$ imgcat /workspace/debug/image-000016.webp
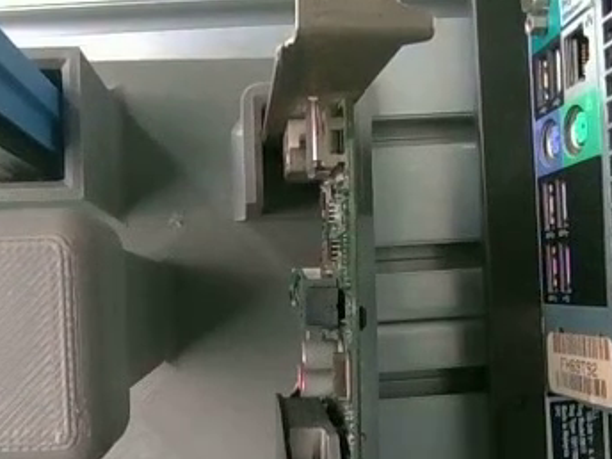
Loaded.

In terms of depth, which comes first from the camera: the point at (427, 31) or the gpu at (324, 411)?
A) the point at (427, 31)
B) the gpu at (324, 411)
A
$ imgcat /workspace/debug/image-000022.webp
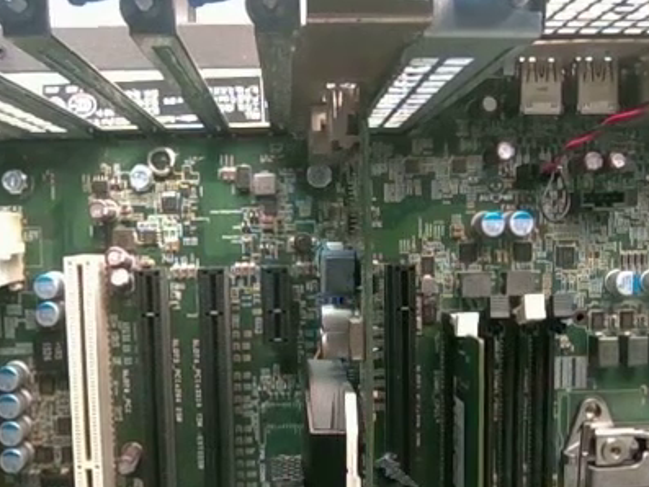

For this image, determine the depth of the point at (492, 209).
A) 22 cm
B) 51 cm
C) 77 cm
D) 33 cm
A
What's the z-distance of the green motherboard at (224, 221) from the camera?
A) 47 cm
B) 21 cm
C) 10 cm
B
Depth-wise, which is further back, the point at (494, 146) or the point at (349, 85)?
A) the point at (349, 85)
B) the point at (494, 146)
B
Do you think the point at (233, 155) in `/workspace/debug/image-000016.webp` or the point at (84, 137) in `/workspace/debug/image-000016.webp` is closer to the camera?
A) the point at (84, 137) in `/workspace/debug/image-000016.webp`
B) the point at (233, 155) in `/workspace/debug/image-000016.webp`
A
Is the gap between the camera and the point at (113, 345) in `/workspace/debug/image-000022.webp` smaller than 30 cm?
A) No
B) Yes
B
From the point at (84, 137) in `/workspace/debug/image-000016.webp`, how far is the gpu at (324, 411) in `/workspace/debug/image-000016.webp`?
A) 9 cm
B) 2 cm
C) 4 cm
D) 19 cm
A
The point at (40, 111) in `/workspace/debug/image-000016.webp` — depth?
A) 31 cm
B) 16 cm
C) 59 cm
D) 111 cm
B
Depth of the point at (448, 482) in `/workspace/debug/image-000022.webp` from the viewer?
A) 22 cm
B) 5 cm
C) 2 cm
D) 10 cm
A
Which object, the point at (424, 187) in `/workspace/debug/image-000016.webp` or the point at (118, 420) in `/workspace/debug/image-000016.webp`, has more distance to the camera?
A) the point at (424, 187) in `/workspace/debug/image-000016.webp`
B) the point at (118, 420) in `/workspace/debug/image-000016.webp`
A
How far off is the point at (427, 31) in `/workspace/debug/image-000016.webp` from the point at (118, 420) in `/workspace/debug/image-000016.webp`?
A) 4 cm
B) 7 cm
B
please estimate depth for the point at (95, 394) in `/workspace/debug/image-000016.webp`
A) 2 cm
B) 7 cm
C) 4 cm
B
